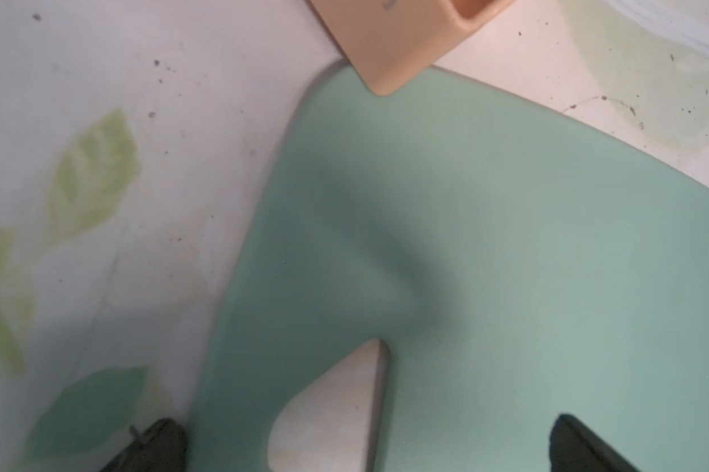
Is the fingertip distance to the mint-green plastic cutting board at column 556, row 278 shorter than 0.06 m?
No
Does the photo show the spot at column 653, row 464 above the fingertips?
No
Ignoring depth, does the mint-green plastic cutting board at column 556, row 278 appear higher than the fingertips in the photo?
Yes
